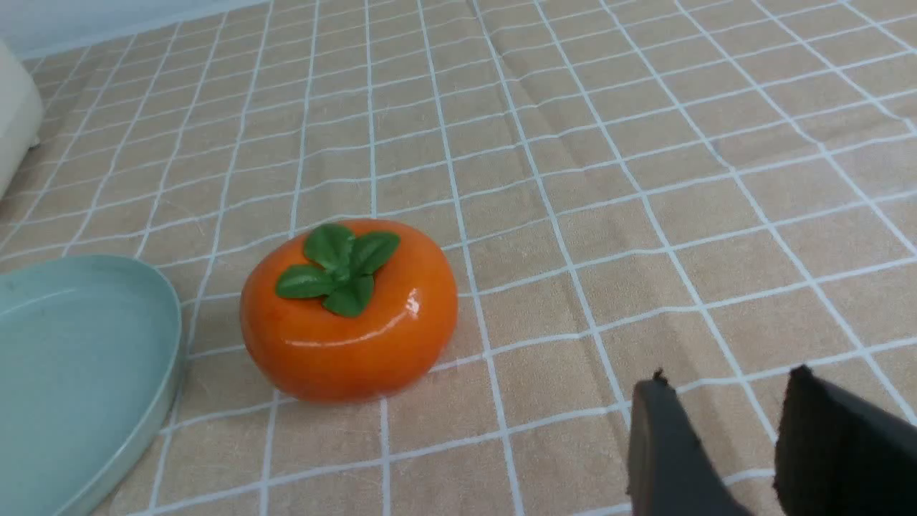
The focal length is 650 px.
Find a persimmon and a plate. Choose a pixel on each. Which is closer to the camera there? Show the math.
Persimmon: at (348, 307), depth ≈ 24.8 cm
Plate: at (90, 310), depth ≈ 35.5 cm
Depths: 24.8 < 35.5
Closer: persimmon
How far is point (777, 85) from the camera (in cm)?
39.2
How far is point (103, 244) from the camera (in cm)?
40.8
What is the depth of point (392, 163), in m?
0.412
